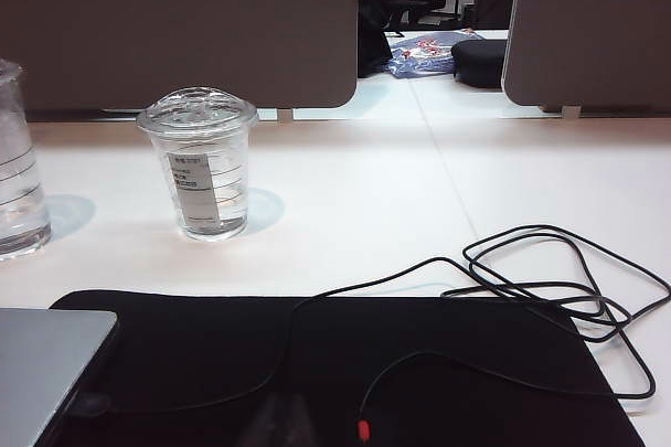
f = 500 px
> Align with the cup: left or right?
left
> how far ahead along the gripper direction is the cup
Report lengths in inches.
11.3 in
